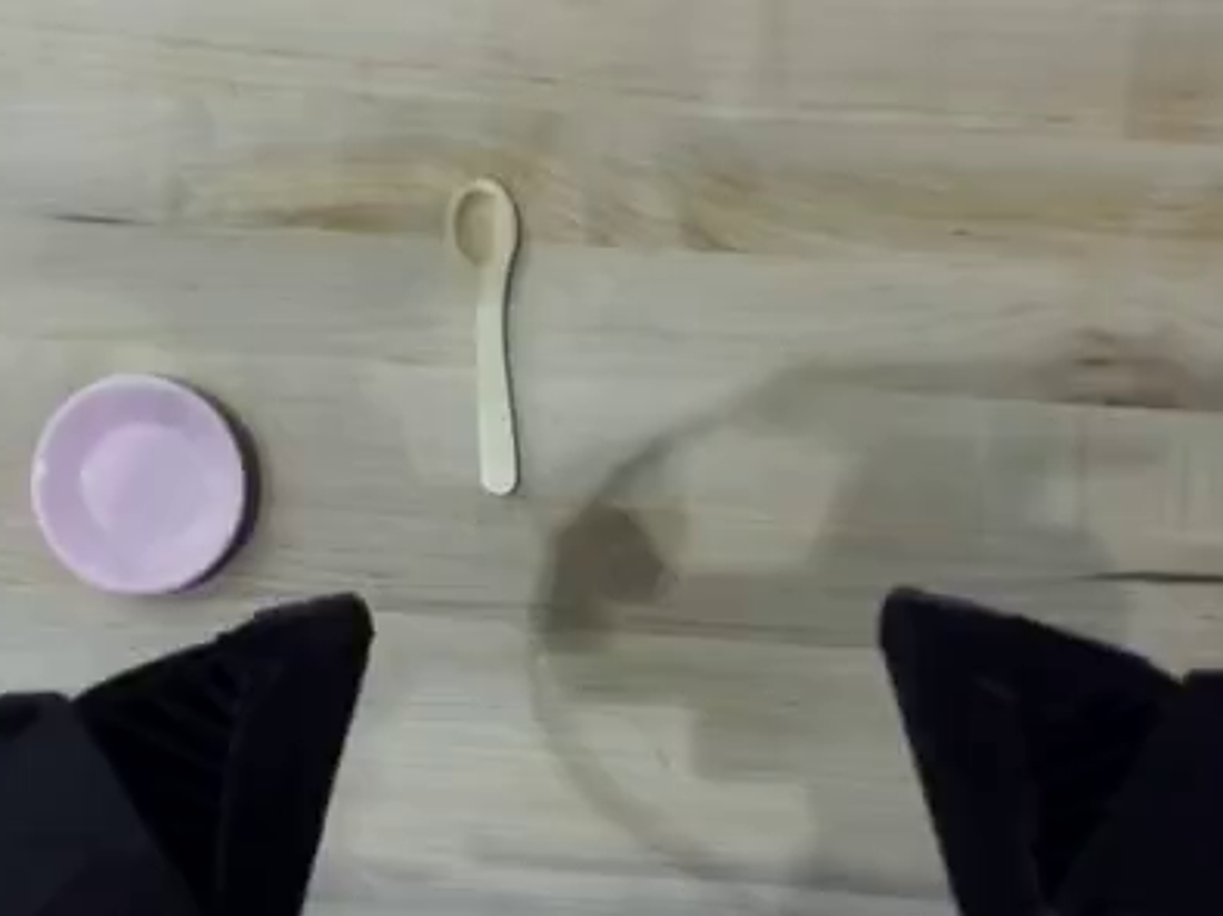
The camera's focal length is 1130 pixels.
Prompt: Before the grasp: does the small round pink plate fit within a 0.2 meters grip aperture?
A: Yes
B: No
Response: A

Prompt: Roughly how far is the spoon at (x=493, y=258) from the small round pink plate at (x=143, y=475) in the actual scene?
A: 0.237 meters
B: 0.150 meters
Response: B

